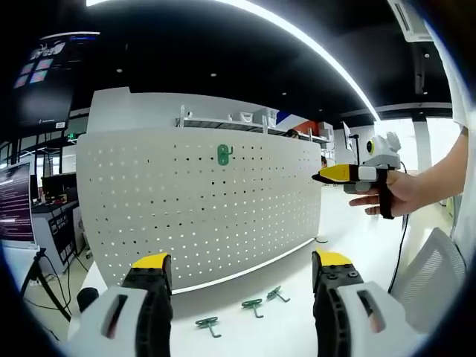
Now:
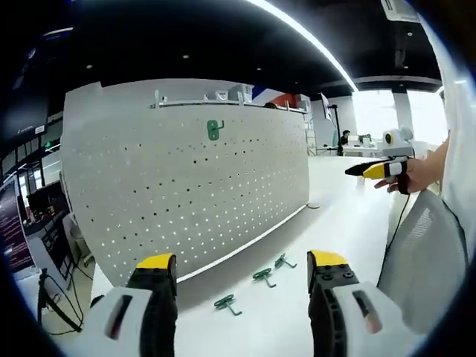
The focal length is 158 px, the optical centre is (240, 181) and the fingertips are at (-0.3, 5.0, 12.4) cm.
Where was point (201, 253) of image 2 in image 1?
[196, 273]
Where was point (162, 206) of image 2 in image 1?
[164, 221]
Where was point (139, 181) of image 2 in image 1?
[145, 194]
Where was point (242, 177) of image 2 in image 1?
[249, 204]
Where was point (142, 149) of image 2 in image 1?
[152, 166]
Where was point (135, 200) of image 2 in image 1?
[139, 211]
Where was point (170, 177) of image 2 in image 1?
[175, 195]
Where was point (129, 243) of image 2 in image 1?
[127, 249]
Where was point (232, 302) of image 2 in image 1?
[214, 324]
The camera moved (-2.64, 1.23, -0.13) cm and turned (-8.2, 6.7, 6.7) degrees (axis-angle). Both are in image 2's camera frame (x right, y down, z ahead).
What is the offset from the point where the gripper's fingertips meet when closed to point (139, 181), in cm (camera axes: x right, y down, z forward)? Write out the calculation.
Match in image 1: (145, 194)
Lens distortion: large, but it has little effect on this depth
Corrected for the turn = (145, 194) rotated by (8.2, -6.7, -6.7) degrees = (120, 184)
Disparity in x = 120 - 139 = -19 px
Pixels from centre = 120 - 240 = -120 px
Depth = (focal length * move right - pixels from centre * move ahead) / disparity = (158 * (-2.64) - (-120) * (-0.13)) / (-19) = (-417.12 - 15.6) / (-19) = -432.72 / (-19) = 22.8 cm
Right of the camera ~ -17.1 cm
Down from the camera ~ -0.1 cm
From the fingertips = (right, down, depth) - fingertips = (-17.1, -0.1, 22.8) - (-0.3, 5.0, 12.4) = (-16.8, -5.1, 10.4) cm
Would closing now pinch that exact spot? no
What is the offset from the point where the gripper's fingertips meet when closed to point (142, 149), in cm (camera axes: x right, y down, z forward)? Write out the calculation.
Match in image 1: (152, 166)
Lens distortion: too large to triangulate
Depth ~ 23.4 cm
Right of the camera ~ -17.2 cm
Down from the camera ~ -5.5 cm
From the fingertips = (right, down, depth) - fingertips = (-17.2, -5.5, 23.4) - (-0.3, 5.0, 12.4) = (-16.9, -10.5, 11.0) cm
Would closing now pinch that exact spot? no
